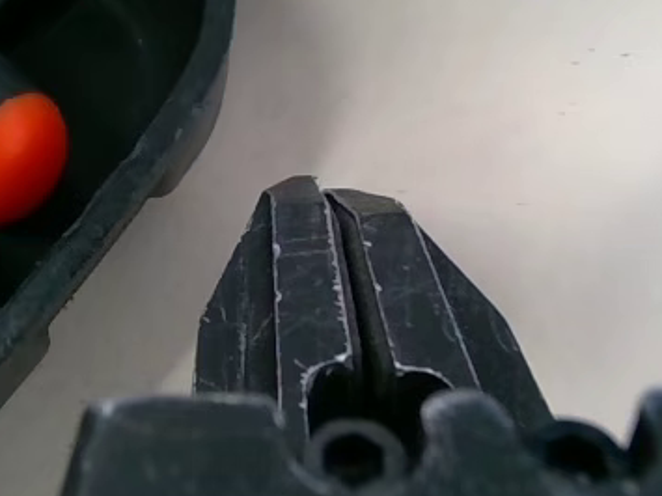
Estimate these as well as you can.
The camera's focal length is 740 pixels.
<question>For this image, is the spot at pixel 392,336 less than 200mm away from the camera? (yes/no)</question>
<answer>Yes</answer>
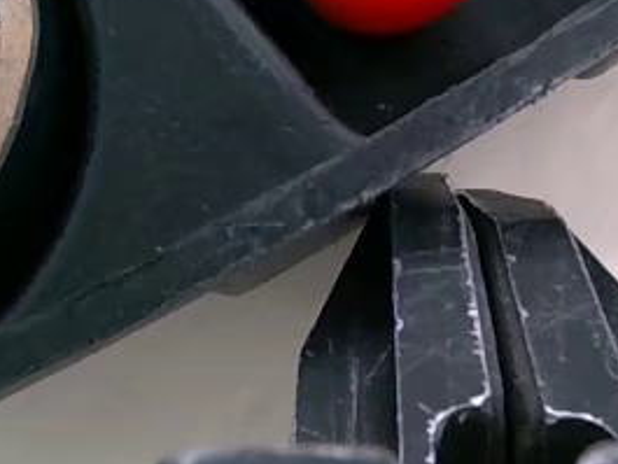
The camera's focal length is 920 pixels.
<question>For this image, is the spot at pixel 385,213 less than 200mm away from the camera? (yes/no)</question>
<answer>Yes</answer>
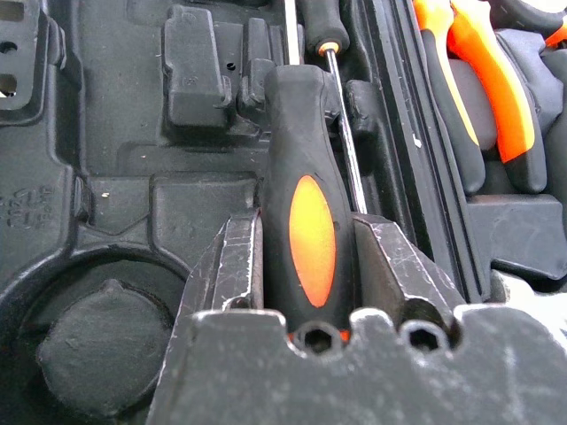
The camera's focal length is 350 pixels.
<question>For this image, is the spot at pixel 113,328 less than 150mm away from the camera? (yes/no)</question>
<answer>Yes</answer>
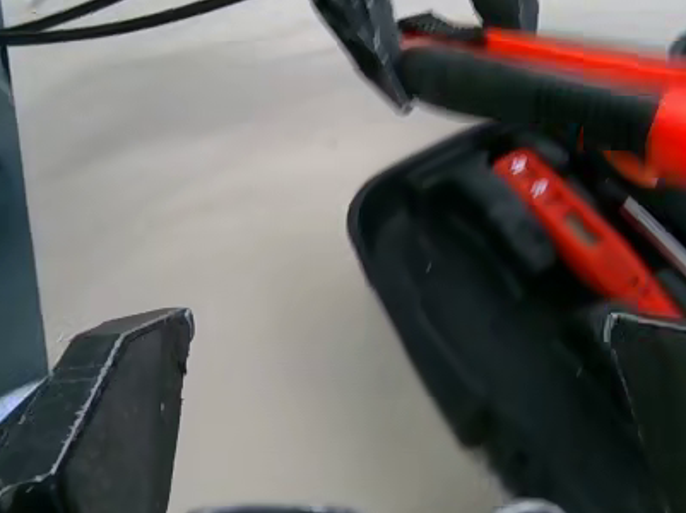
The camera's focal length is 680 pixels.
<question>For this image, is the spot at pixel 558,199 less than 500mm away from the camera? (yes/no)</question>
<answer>Yes</answer>
